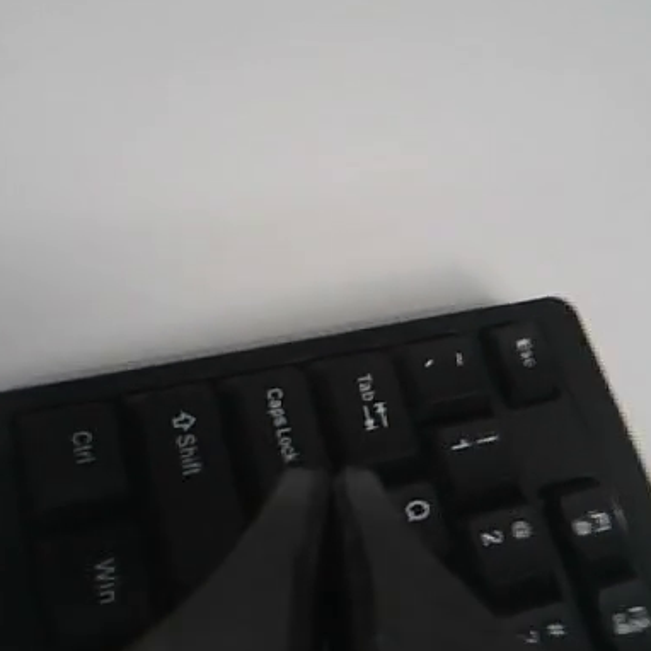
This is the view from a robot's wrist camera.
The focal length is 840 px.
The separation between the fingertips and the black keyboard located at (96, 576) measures 0.047 metres.
